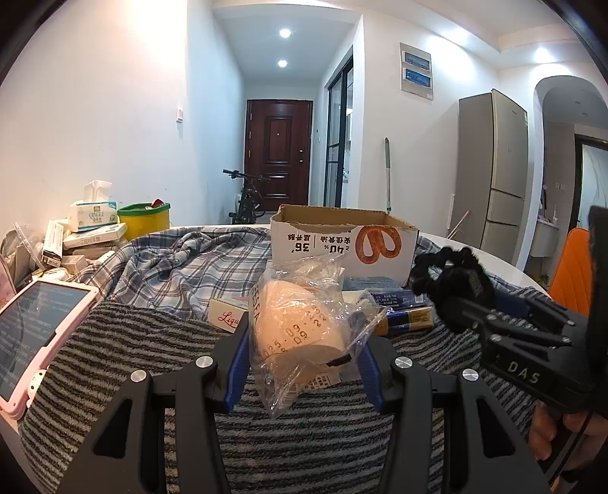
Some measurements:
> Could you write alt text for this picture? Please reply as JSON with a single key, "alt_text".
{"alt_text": "A gripper holds a clear plastic package with a round light-brown item over a cloth-covered table, with a cardboard box and a hallway leading to a dark door behind."}
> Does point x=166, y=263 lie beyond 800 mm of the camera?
No
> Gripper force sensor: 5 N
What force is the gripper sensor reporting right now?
The gripper force sensor is reporting 5 N.
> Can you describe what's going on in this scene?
Two gripper jaws hold a clear plastic package with a round, light-brown item inside, above a table covered with striped and plaid cloth. A cardboard box, tissues and other small items sit on the table, and a second black gripper device is held by a hand on the right. Behind the table is a white-walled home interior with a dark reddish-brown door, a bicycle and a tall grey refrigerator.
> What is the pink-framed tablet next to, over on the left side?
The pink-framed tablet is next to the dark striped cloth covering the table.
